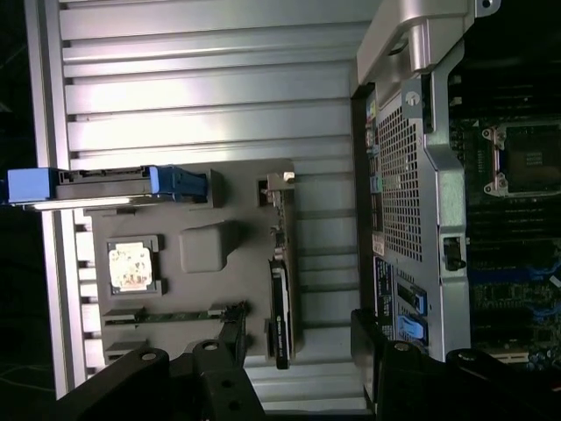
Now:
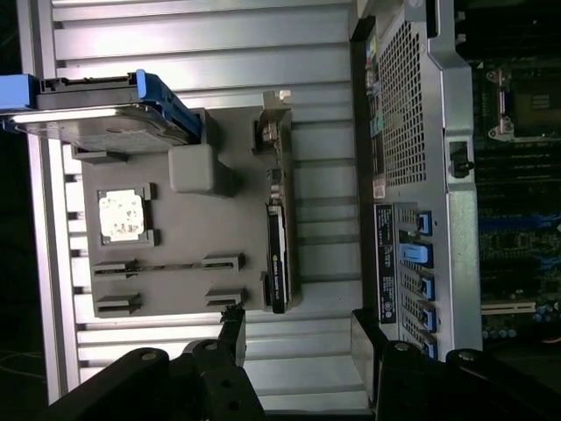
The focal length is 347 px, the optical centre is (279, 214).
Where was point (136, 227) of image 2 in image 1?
[144, 278]
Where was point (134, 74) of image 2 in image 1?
[147, 168]
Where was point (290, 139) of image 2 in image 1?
[293, 193]
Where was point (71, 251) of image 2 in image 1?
[81, 298]
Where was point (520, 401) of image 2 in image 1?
on the gripper
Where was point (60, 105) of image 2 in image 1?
[77, 195]
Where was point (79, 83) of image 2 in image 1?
[95, 175]
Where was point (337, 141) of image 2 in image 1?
[338, 193]
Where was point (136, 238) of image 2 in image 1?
[144, 288]
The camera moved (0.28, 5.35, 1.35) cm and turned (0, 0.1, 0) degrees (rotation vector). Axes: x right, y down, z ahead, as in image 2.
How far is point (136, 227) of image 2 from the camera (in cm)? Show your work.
In image 1: (144, 278)
Lens distortion: small
Without the rotation = (144, 278) rotated by (0, -0.1, 0) degrees = (143, 278)
Shift in y = 278 - 227 = 51 px
Pixels from centre = 278 - 214 = 64 px
Depth = (focal length * move down - pixels from centre * move ahead) / shift = (347 * 5.35 - 64 * 1.35) / 51 = (1856.45 - 86.4) / 51 = 1770.05 / 51 = 34.7 cm
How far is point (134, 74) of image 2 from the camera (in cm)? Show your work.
In image 1: (147, 168)
Lens distortion: small
Without the rotation = (147, 168) rotated by (0, -0.1, 0) degrees = (146, 168)
Shift in y = 168 - 74 = 94 px
Pixels from centre = 168 - 214 = -46 px
Depth = (focal length * move down - pixels from centre * move ahead) / shift = (347 * 5.35 - (-46) * 1.35) / 94 = (1856.45 - (-62.1)) / 94 = 1918.55 / 94 = 20.4 cm
